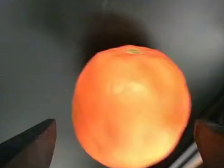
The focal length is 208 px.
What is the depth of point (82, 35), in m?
0.146
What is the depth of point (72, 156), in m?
0.228
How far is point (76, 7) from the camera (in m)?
0.133
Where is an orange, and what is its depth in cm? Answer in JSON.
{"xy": [131, 105], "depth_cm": 10.3}
